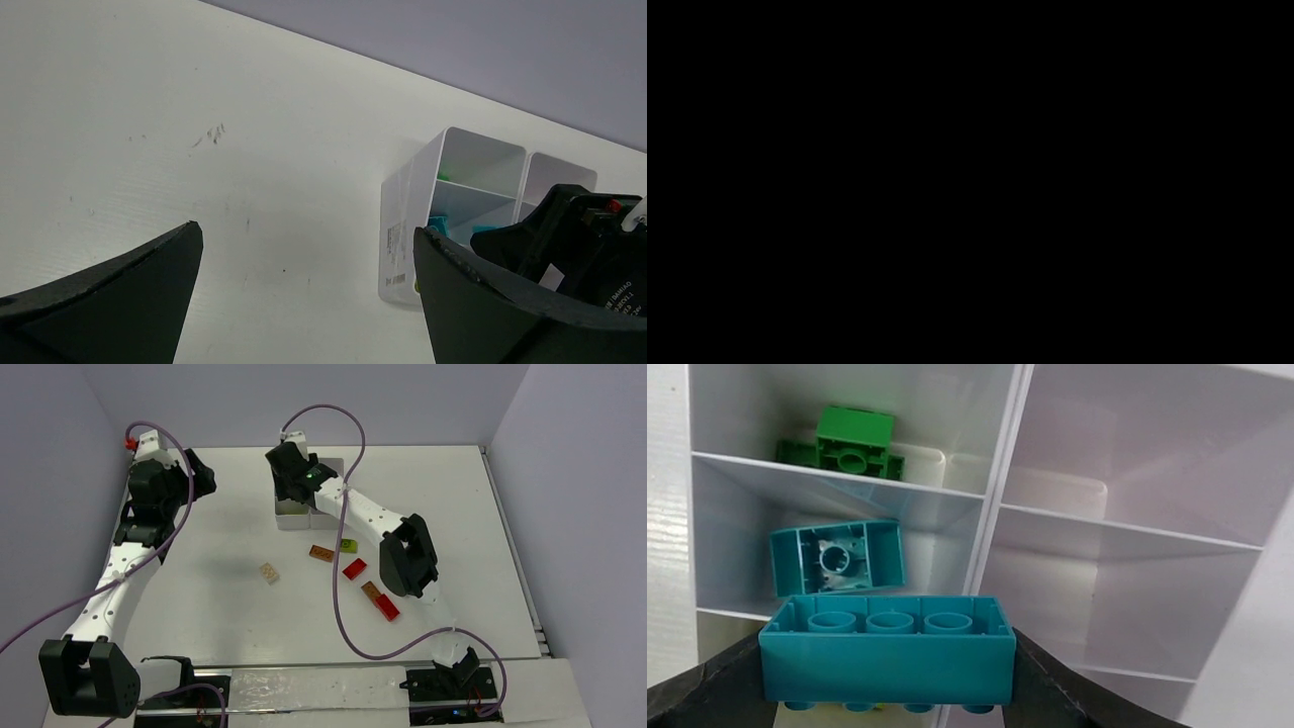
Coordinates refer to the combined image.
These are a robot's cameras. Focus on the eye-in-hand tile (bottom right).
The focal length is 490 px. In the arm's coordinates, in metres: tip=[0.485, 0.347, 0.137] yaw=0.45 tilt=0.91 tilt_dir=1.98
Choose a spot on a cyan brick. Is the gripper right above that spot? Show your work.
Cyan brick: pixel (889, 650)
Spot straight below the gripper: (890, 639)
Error right in the image ~ -0.001 m
Error up in the image ~ 0.000 m
Image right, in the arm's axes = (cos(yaw), sin(yaw)) = (cos(0.45), sin(0.45)) = (0.900, 0.435)
Image up, in the arm's axes = (-sin(yaw), cos(yaw)) = (-0.435, 0.900)
Move = error right * image right + error up * image up = -0.001 * (0.900, 0.435) + 0.000 * (-0.435, 0.900) = (-0.001, 0.000) m
New position = tip + move = (0.485, 0.347) + (-0.001, 0.000) = (0.484, 0.347) m
Distance to move = sqrt((-0.001)**2 + 0.000**2) = 0.001 m
Lined up (within 0.02 m)? 0.001 < 0.02, so yes
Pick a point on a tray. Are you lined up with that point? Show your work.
Tray: pixel (1148, 468)
Spot straight below the gripper: (890, 639)
Error right in the image ~ 0.122 m
Error up in the image ~ 0.072 m
Image right, in the arm's axes = (cos(yaw), sin(yaw)) = (cos(0.45), sin(0.45)) = (0.900, 0.435)
Image up, in the arm's axes = (-sin(yaw), cos(yaw)) = (-0.435, 0.900)
Move = error right * image right + error up * image up = 0.122 * (0.900, 0.435) + 0.072 * (-0.435, 0.900) = (0.078, 0.118) m
New position = tip + move = (0.485, 0.347) + (0.078, 0.118) = (0.563, 0.465) m
Distance to move = sqrt(0.078**2 + 0.118**2) = 0.141 m
Lined up (within 0.02 m)? 0.141 >= 0.02, so no
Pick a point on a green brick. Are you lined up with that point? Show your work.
Green brick: pixel (844, 443)
Spot straight below the gripper: (890, 639)
Error right in the image ~ -0.019 m
Error up in the image ~ 0.080 m
Image right, in the arm's axes = (cos(yaw), sin(yaw)) = (cos(0.45), sin(0.45)) = (0.900, 0.435)
Image up, in the arm's axes = (-sin(yaw), cos(yaw)) = (-0.435, 0.900)
Move = error right * image right + error up * image up = -0.019 * (0.900, 0.435) + 0.080 * (-0.435, 0.900) = (-0.052, 0.064) m
New position = tip + move = (0.485, 0.347) + (-0.052, 0.064) = (0.433, 0.411) m
Distance to move = sqrt((-0.052)**2 + 0.064**2) = 0.082 m
Lined up (within 0.02 m)? 0.082 >= 0.02, so no
